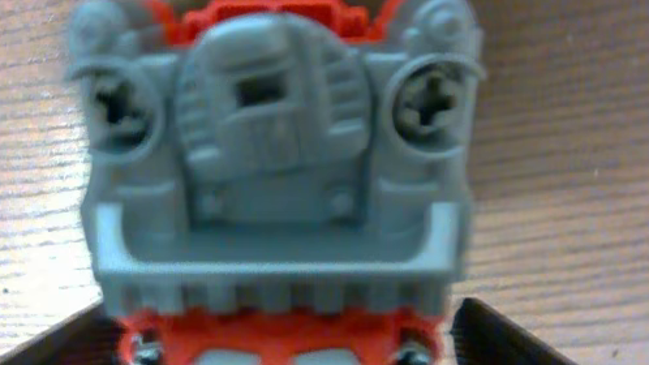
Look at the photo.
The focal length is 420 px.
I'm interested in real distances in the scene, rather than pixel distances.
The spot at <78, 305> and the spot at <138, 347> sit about 0.078 m from each other.
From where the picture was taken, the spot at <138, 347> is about 0.070 m away.
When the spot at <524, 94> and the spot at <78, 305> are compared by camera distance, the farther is the spot at <78, 305>.
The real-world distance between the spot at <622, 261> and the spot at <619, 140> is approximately 0.040 m.
